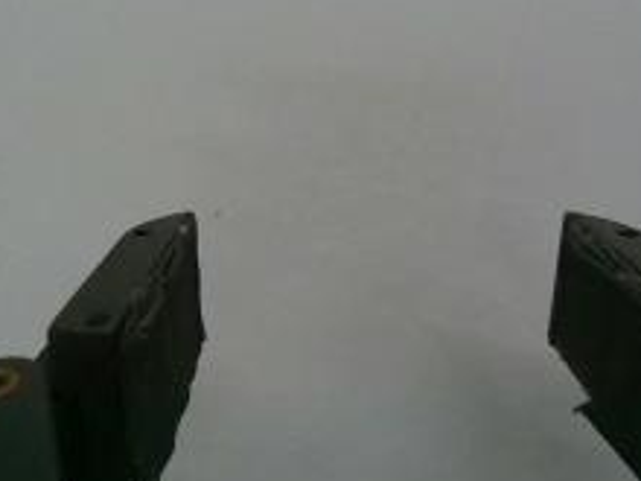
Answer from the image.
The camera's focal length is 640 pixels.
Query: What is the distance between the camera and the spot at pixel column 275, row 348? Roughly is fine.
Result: Roughly 134 millimetres from the viewpoint.
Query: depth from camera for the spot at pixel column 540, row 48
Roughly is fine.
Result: Around 166 millimetres.
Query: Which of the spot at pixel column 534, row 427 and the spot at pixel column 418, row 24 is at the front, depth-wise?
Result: The spot at pixel column 534, row 427, by the look of it.
